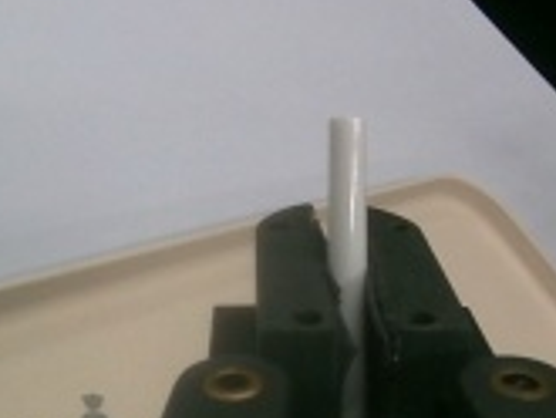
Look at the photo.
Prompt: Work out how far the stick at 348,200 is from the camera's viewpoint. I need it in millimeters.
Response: Close to 96 mm.

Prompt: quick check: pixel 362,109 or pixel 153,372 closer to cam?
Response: That would be pixel 153,372.

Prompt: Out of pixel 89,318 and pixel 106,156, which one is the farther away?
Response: It would be pixel 106,156.

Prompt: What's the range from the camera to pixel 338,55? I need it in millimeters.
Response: It's roughly 431 mm from the lens.

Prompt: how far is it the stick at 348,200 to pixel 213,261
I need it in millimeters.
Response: Estimated: 182 mm.

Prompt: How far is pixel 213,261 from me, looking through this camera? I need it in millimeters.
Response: Around 274 mm.

